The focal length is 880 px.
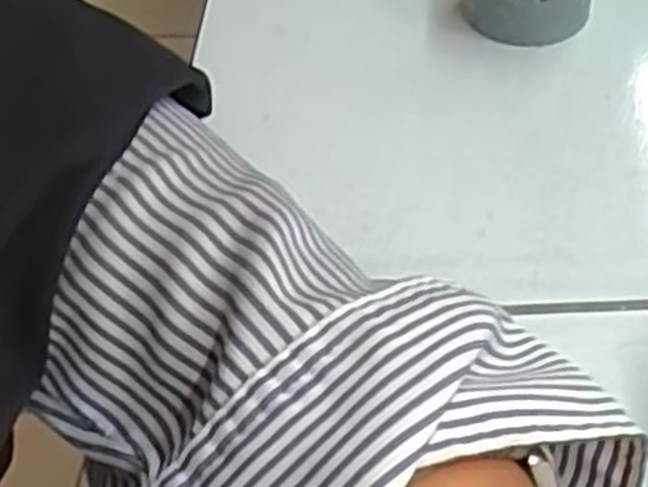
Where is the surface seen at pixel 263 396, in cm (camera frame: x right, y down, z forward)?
(-1.1, 2.8, 16.6)

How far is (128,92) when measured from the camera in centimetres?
23.4

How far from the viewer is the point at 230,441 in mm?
165

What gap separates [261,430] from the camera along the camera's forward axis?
163mm

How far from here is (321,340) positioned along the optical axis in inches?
6.66

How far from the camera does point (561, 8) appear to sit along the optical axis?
31.1 cm

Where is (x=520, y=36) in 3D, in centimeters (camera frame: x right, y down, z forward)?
(7.4, -7.7, 32.2)

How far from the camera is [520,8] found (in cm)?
31.3

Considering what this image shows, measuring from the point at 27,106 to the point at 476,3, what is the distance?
17.3cm

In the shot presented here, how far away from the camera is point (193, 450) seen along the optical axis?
0.553ft

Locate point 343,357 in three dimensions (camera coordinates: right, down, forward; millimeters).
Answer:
(4, 21, 167)

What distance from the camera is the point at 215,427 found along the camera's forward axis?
167 millimetres

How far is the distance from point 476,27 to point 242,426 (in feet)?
0.714

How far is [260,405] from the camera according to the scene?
0.165 metres
